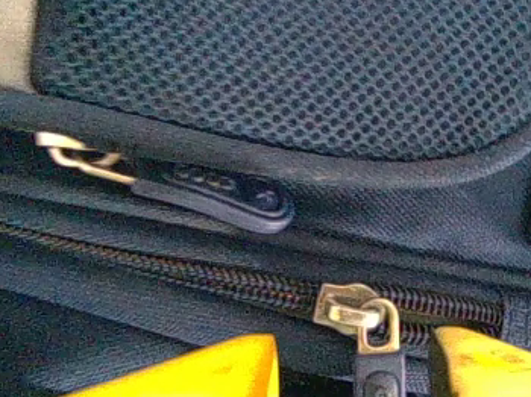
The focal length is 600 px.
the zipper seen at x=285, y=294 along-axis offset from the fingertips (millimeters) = 23
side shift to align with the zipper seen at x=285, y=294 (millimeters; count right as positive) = -13
